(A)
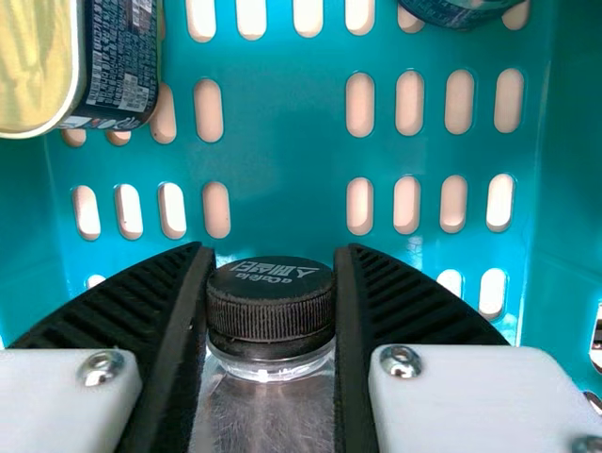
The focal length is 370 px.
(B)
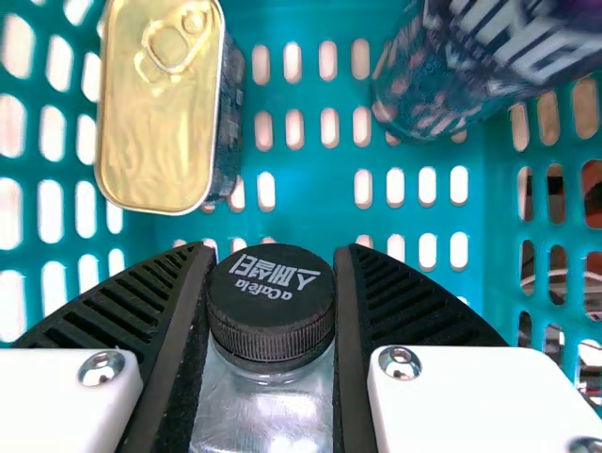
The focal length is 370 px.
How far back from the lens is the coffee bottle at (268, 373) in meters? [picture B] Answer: 0.100
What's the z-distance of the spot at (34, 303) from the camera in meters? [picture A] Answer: 0.140
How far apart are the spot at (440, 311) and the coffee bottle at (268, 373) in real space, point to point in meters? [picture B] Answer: 0.048
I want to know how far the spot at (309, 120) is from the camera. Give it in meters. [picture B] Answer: 0.208
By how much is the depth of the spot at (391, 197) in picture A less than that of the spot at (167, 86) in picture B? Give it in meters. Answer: 0.023
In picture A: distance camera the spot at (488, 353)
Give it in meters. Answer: 0.068
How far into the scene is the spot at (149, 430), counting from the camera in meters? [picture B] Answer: 0.061
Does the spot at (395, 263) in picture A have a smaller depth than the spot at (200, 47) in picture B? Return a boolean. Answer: True
